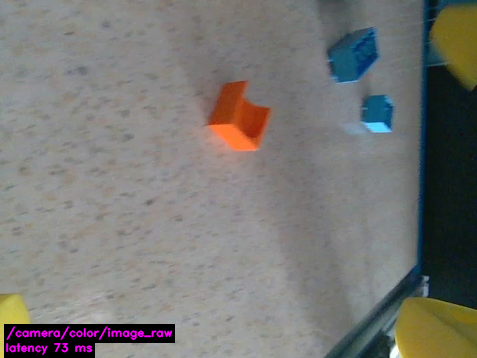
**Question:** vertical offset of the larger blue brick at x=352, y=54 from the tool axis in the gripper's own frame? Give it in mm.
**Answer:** Up 21 mm.

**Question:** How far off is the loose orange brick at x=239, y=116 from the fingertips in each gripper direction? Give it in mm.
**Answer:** Right 17 mm, up 1 mm, forward 158 mm.

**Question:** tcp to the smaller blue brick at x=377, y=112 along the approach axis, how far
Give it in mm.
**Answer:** 325 mm.

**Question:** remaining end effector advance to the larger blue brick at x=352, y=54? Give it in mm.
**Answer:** 274 mm.

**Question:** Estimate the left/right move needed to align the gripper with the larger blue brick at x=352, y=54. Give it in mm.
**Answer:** Right 122 mm.

